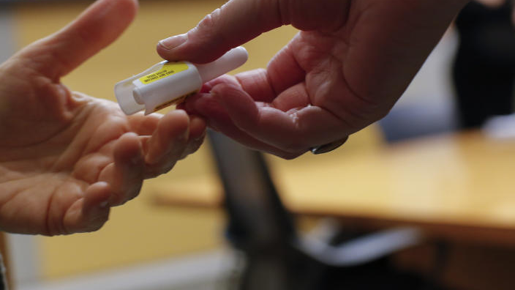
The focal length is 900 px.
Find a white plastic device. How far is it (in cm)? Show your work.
Pixel: (172, 81)
Edge pixels: (118, 102), (246, 55)
Size in the image = √((246 − 118)² + (102 − 55)²) = 136 px
Actual size ≈ 6.8 cm
Depth = focal length × actual size / size in the image = 900 × 6.8 / 136 = 45.0 cm
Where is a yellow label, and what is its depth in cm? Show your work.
Pixel: (164, 72)
Edge pixels: (140, 81), (186, 64)
Size in the image = √((186 − 140)² + (81 − 64)²) = 49 px
Actual size ≈ 2.4 cm
Depth = focal length × actual size / size in the image = 900 × 2.4 / 49 = 44.1 cm
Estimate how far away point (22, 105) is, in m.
0.509
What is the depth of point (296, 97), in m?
0.462
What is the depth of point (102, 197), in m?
0.417
